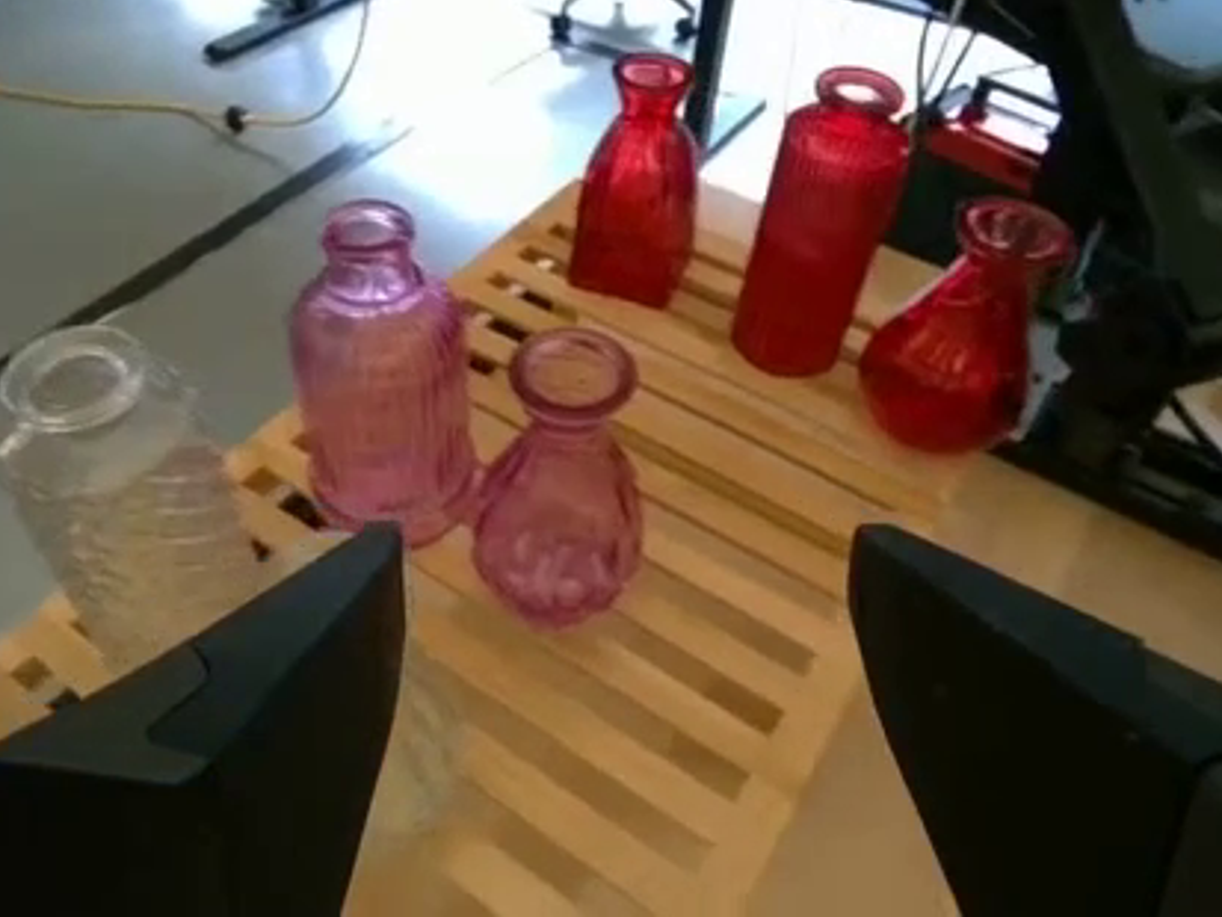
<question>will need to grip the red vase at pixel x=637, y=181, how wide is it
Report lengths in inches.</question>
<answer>2.1</answer>
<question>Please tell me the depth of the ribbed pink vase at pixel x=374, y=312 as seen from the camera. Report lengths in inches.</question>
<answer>12.0</answer>
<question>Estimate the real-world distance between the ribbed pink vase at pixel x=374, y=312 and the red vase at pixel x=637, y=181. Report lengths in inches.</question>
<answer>7.2</answer>
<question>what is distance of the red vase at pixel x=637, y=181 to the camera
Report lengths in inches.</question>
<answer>17.4</answer>
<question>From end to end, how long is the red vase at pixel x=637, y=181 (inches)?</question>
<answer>4.4</answer>
